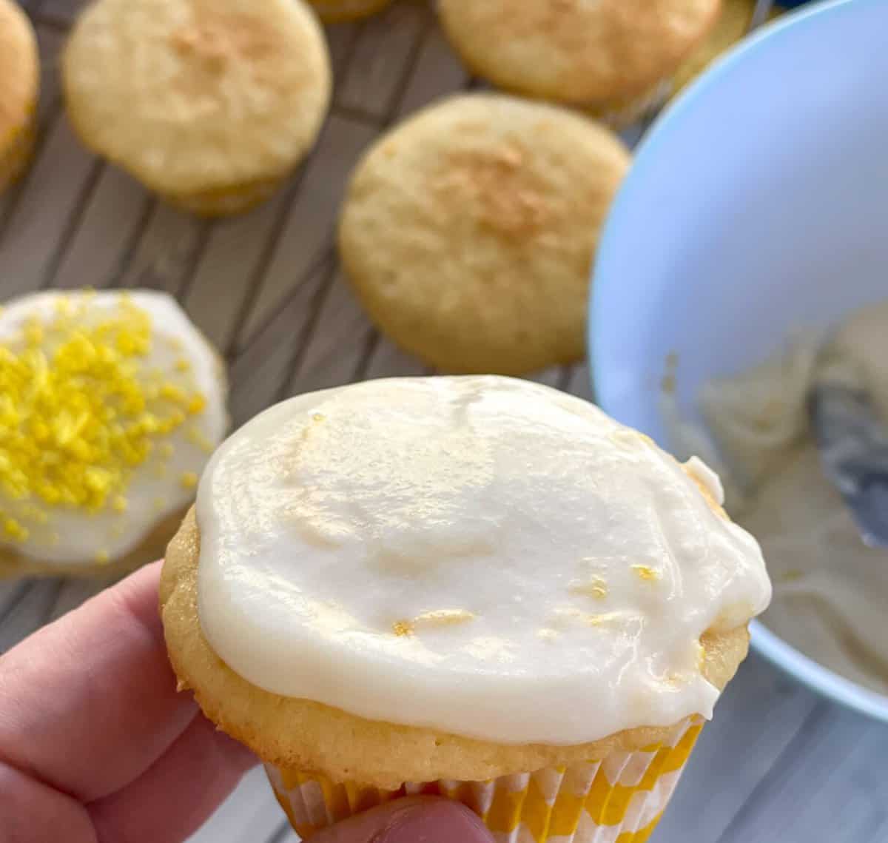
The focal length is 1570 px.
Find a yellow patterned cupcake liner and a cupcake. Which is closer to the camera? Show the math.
Yellow patterned cupcake liner: at (521, 795), depth ≈ 19.7 cm
Cupcake: at (480, 232), depth ≈ 31.6 cm
Comparison: 19.7 < 31.6
Closer: yellow patterned cupcake liner
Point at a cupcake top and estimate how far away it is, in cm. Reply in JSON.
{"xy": [468, 563], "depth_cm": 18.6}
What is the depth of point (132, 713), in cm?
25.4
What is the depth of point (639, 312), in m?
0.27
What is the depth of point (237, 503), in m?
0.19
